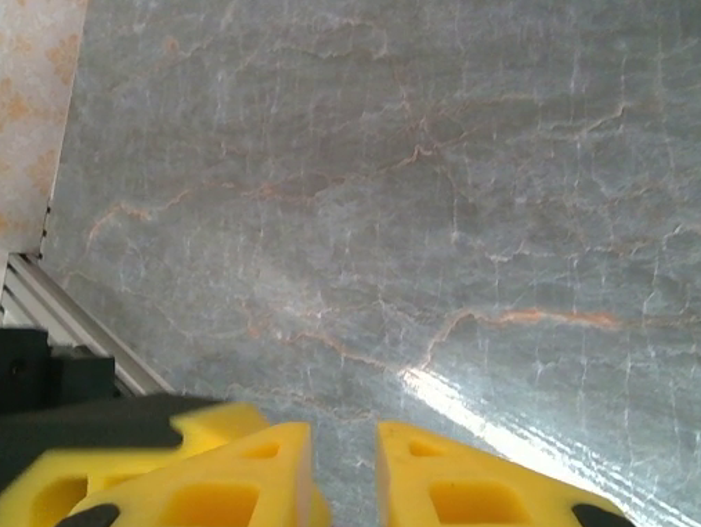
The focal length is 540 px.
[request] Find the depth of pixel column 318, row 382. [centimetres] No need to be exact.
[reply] about 35 cm
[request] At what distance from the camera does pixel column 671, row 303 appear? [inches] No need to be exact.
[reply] about 9 in
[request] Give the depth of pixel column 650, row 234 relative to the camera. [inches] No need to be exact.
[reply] about 9 in
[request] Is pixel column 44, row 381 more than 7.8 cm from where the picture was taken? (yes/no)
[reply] yes
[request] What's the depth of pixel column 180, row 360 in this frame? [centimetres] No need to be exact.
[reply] about 45 cm
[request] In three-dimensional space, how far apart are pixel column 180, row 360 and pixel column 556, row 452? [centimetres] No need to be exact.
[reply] about 30 cm
